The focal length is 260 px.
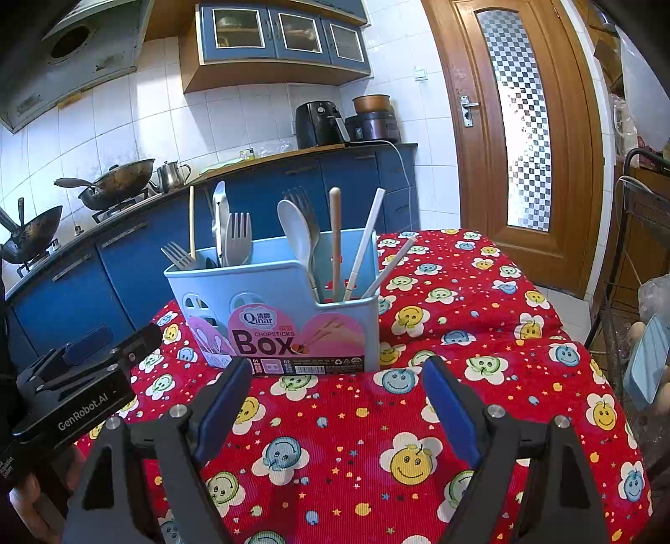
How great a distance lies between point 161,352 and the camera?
0.936ft

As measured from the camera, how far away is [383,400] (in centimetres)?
17.9

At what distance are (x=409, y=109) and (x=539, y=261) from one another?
1.16 metres

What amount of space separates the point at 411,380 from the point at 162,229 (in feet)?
2.43

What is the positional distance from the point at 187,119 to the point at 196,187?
663 mm

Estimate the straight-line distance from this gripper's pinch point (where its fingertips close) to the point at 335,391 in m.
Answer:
0.08

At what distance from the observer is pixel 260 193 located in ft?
2.63

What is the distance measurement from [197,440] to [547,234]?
1553 mm

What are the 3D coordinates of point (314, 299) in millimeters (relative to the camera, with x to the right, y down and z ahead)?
(-16, 6, 184)

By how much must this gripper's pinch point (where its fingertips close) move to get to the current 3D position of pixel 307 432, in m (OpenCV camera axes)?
(-0.021, 0.066, 0.037)

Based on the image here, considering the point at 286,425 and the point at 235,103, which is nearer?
the point at 286,425

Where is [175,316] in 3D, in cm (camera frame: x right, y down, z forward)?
(-25.0, 4.0, 34.4)

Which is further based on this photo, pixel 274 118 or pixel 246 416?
pixel 274 118

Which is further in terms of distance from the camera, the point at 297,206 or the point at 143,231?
the point at 143,231

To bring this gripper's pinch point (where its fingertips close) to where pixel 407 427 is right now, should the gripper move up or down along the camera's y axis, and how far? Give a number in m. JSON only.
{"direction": "down", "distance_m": 0.057}

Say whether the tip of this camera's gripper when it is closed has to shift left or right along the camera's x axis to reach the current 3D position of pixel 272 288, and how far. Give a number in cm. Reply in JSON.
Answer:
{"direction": "left", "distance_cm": 4.6}

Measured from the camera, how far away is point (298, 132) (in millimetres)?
1175

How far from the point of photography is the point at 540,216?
1.00m

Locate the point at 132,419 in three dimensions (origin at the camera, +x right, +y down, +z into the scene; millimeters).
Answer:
(-214, 135, 180)

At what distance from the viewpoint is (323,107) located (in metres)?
1.06

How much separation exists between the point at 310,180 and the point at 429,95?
3.145 feet

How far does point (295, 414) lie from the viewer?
18.2 centimetres

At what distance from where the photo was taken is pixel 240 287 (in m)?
0.18

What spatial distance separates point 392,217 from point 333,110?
68.4 centimetres

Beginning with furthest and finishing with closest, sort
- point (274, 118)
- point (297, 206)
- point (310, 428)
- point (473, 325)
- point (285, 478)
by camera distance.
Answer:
point (274, 118) → point (473, 325) → point (297, 206) → point (310, 428) → point (285, 478)

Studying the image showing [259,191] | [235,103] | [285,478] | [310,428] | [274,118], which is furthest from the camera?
[274,118]

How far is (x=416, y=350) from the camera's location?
0.24m
